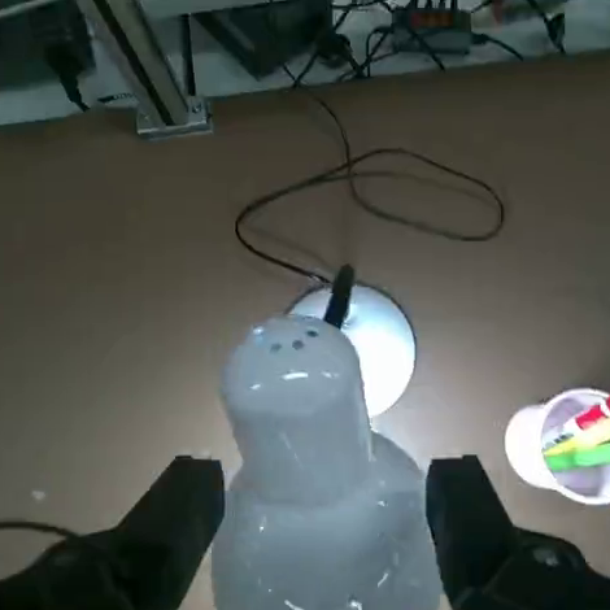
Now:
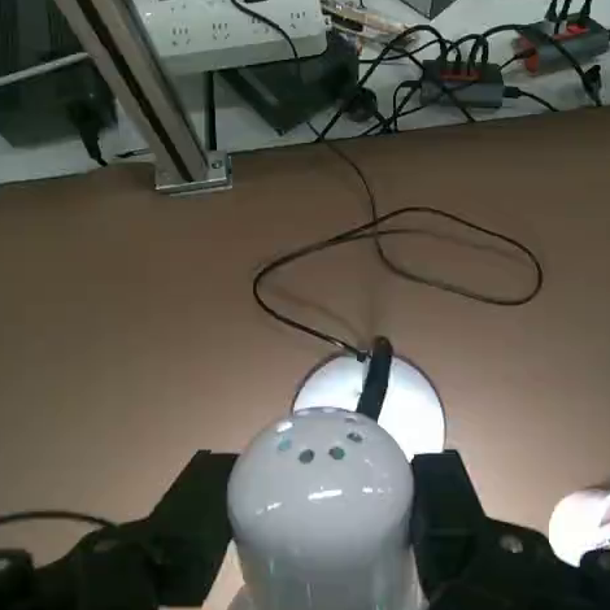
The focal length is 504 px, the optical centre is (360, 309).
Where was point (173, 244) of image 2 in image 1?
[157, 186]
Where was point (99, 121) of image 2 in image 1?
[77, 64]
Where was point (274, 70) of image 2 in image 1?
[250, 15]
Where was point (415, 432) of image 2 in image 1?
[387, 355]
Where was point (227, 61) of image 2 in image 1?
[204, 6]
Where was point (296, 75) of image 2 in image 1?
[272, 21]
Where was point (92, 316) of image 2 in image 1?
[83, 255]
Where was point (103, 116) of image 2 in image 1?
[81, 59]
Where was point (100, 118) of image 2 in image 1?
[78, 61]
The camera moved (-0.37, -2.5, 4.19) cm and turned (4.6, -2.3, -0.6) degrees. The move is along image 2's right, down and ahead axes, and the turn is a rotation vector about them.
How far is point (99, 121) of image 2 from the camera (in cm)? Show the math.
Match in image 1: (77, 64)
Lens distortion: small
With the camera's turn undone = (77, 64) rotated by (-4.6, 2.3, 0.6) degrees = (114, 114)
Parallax in x = 114 - 99 = 15 px
Pixels from centre = 114 - 360 = -246 px
Depth = (focal length · move right - pixels from centre · move ahead) / parallax = (504 · (-0.37) - (-246) · 4.19) / 15 = (-186.48 - (-1030.74)) / 15 = 844.26 / 15 = 56.3 cm
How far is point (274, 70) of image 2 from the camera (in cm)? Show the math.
Match in image 1: (250, 15)
Lens distortion: small
With the camera's turn undone = (250, 15) rotated by (-4.6, 2.3, 0.6) degrees = (278, 68)
Parallax in x = 278 - 274 = 4 px, too small to triangulate
Depth ≈ 54.4 cm
